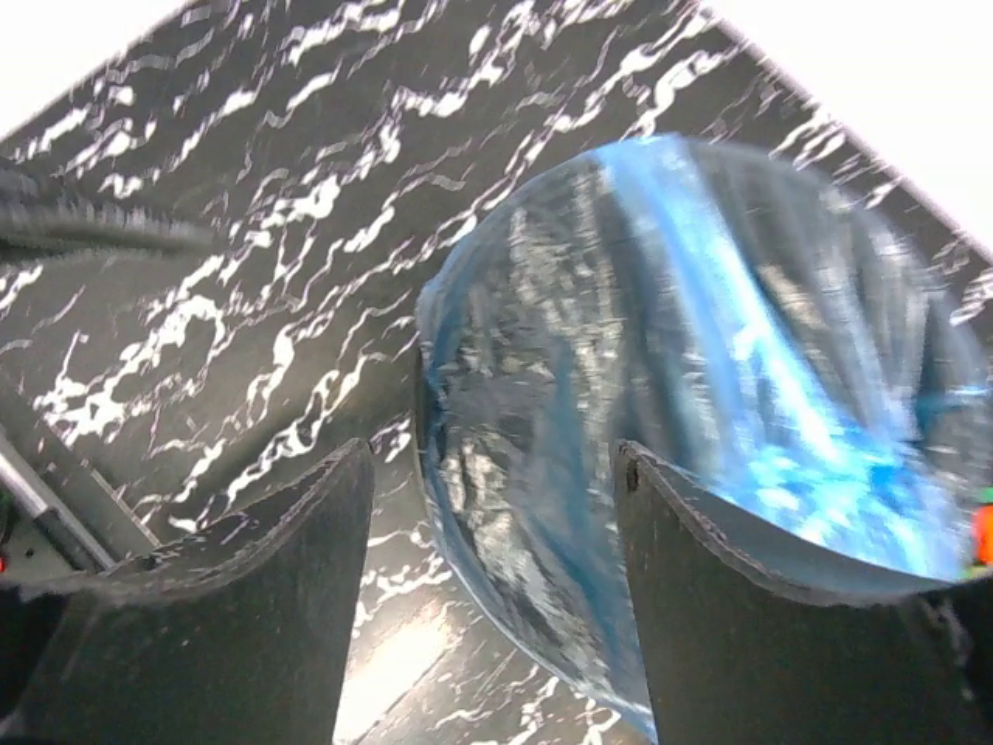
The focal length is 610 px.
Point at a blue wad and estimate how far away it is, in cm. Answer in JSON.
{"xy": [680, 295], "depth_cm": 24.7}
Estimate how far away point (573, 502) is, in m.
0.24
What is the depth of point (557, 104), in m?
0.57
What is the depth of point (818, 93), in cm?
58.4
